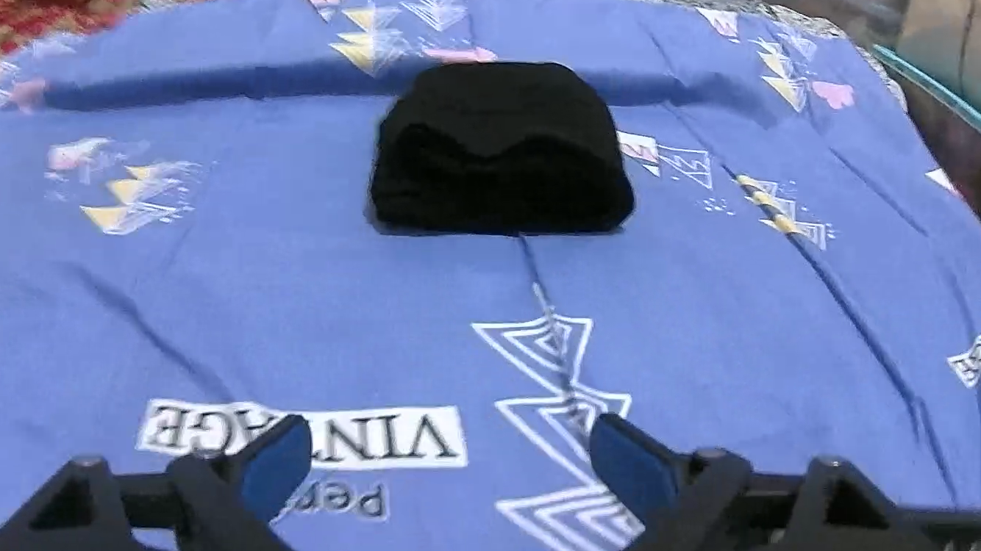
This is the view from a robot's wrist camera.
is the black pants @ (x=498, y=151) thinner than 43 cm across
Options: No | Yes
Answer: Yes
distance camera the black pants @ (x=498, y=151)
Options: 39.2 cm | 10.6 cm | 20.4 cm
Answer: 39.2 cm
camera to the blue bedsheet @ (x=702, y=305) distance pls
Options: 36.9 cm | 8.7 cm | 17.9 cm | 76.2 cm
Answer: 36.9 cm
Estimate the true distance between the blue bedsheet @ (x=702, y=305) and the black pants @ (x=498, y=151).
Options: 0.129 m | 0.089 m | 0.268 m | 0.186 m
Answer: 0.186 m
